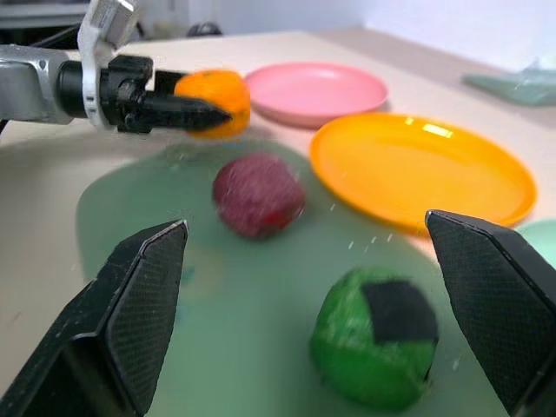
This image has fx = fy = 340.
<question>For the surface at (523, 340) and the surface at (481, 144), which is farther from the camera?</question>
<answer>the surface at (481, 144)</answer>
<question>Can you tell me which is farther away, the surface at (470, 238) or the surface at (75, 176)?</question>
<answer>the surface at (75, 176)</answer>
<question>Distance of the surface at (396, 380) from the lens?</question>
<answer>13.1 centimetres</answer>
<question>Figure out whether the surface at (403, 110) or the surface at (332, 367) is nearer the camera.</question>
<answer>the surface at (332, 367)</answer>
